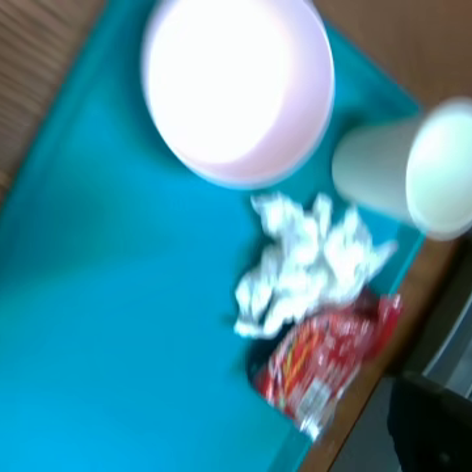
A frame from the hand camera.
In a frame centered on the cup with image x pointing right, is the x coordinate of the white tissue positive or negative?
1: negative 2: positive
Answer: 1
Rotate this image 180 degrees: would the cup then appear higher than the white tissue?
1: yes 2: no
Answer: 2
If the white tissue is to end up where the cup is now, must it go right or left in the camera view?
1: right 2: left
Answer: 1
